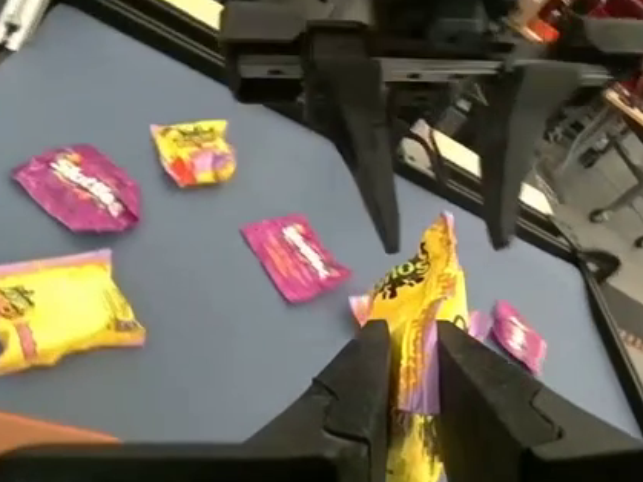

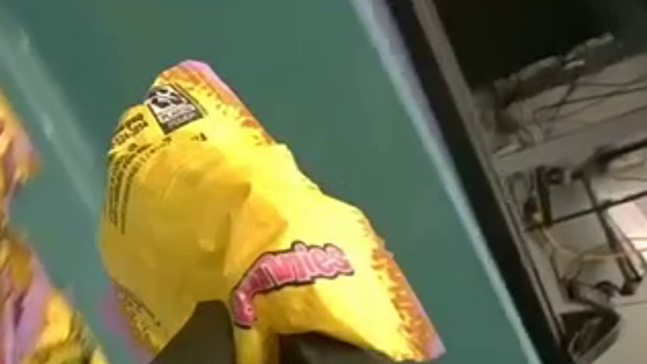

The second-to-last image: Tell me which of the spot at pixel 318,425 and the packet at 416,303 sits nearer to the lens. the spot at pixel 318,425
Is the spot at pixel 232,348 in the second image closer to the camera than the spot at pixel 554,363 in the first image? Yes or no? yes
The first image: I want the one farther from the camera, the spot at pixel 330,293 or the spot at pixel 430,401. the spot at pixel 330,293
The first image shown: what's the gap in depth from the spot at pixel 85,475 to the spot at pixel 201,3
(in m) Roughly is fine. 0.59 m
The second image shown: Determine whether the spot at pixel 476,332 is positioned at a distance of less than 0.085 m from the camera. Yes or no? no
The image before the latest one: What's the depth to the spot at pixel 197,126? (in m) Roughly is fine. 0.46 m
